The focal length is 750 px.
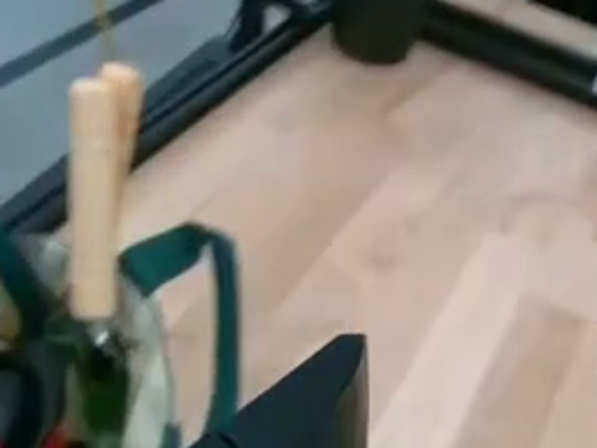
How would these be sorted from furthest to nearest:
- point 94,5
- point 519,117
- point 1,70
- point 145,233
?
point 94,5 > point 1,70 > point 519,117 > point 145,233

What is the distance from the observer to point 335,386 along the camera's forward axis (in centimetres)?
8.6

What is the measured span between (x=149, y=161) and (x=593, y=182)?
1.224 feet

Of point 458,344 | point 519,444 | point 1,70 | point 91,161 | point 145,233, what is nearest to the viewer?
point 91,161

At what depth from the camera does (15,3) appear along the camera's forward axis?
2.377 m

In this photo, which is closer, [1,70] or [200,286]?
[200,286]

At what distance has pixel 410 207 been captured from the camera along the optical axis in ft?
1.926

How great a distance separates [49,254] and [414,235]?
304 mm

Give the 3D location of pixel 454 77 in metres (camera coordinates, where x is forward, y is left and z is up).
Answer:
(0.734, -0.156, 0.145)

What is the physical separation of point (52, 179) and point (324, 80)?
26.9cm

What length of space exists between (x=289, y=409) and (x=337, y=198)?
20.11 inches

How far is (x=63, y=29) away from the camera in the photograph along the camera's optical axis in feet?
7.587

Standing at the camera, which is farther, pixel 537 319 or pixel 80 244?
pixel 537 319

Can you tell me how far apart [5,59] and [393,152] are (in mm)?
1801

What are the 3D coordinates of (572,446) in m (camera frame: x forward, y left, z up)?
(0.439, -0.167, -0.137)

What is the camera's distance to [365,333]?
493mm

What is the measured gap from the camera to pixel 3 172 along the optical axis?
6.021 feet

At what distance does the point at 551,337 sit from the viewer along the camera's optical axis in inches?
19.75

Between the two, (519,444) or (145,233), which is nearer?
(519,444)

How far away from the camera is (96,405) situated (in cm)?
29.6

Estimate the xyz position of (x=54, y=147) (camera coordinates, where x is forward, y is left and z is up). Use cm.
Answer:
(192.1, 57.7, 18.5)

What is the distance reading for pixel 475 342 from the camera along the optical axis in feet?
1.619

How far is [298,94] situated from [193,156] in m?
0.129
